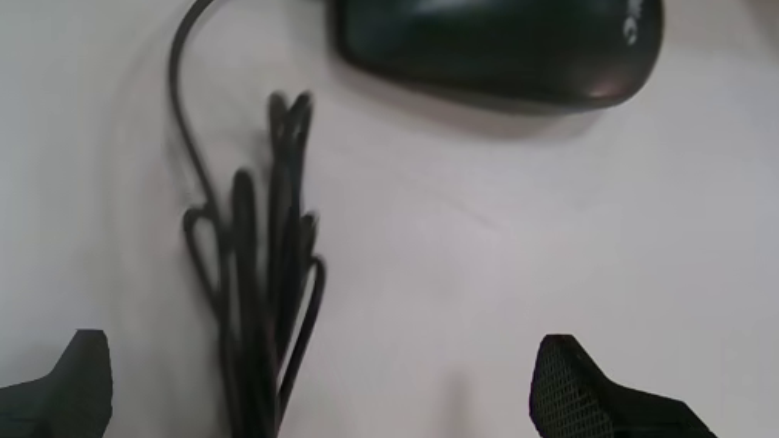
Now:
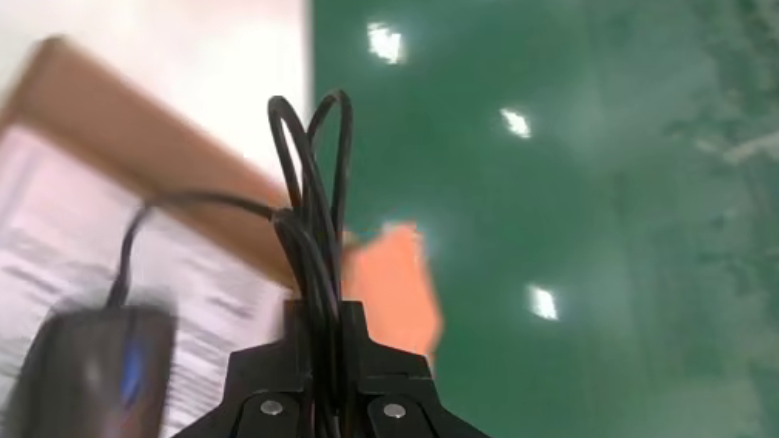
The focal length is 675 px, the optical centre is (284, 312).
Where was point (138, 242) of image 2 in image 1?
out of view
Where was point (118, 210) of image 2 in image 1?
out of view
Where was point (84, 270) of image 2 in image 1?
out of view
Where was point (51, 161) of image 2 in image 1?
out of view
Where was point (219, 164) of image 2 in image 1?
out of view
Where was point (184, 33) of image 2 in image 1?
out of view
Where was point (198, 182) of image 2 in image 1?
out of view
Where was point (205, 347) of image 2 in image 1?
out of view
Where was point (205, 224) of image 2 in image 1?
out of view
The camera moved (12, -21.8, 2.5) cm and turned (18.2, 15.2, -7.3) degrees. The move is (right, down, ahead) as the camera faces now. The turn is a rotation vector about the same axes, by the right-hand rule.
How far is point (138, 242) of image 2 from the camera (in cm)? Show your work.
Match in image 1: out of view, so can't triangulate
Depth ≈ 32.0 cm
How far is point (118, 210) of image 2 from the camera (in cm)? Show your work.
Match in image 1: out of view, so can't triangulate
Depth ≈ 31.9 cm
